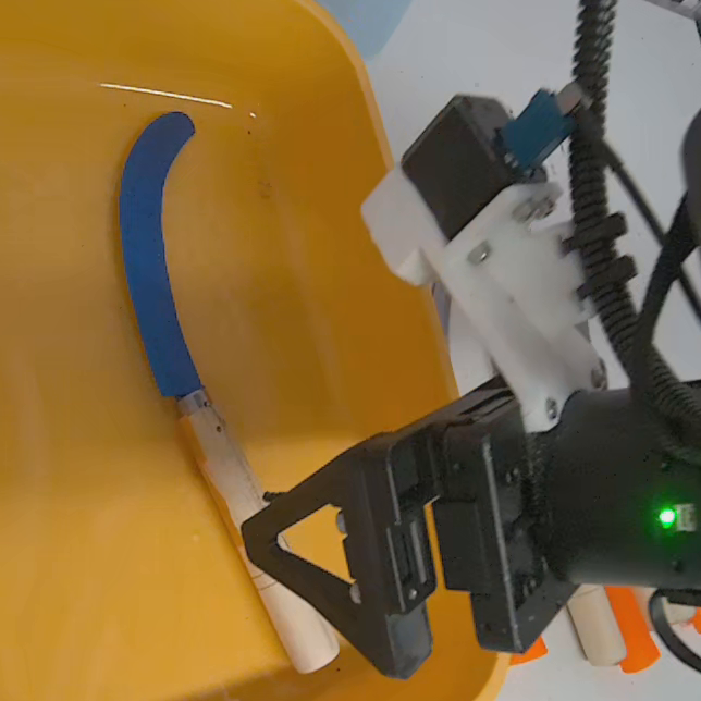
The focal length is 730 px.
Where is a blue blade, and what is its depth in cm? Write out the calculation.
Location: (155, 151)
Endpoints: (155, 120), (163, 394)
Apparent size = √((163 − 155)² + (394 − 120)²) = 274 px
True size ≈ 13.8 cm
Distance from the camera = focal length × true size ÷ apparent size = 730 × 13.8 ÷ 274 = 36.8 cm
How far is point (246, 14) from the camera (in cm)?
35.5
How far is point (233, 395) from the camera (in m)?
0.374
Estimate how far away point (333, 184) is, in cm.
38.1
